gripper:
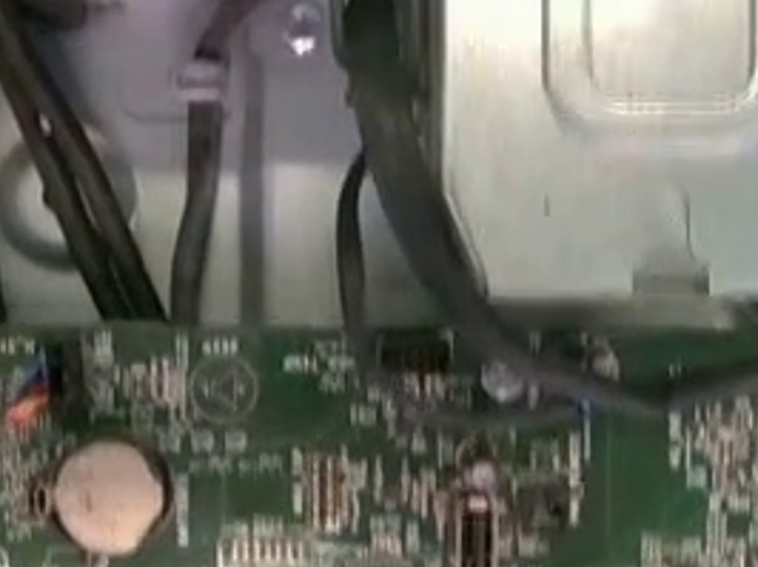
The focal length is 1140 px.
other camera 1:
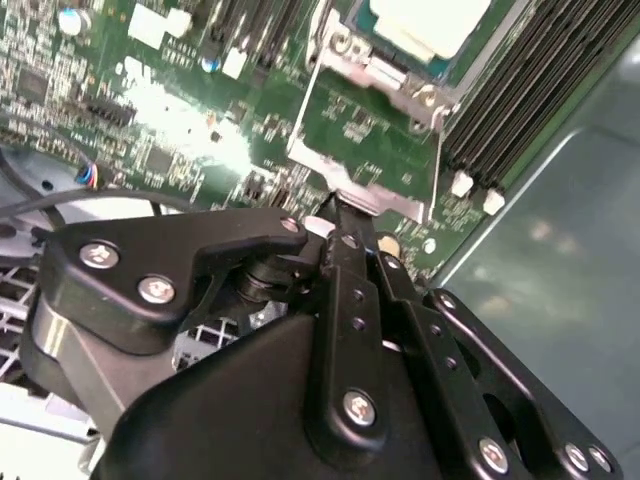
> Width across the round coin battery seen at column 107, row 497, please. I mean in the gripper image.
My estimate is 0.020 metres.
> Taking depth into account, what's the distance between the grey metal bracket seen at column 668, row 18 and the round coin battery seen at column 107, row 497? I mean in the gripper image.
Just about 0.129 metres.
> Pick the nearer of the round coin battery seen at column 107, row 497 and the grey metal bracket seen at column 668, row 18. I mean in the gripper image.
The grey metal bracket is nearer.
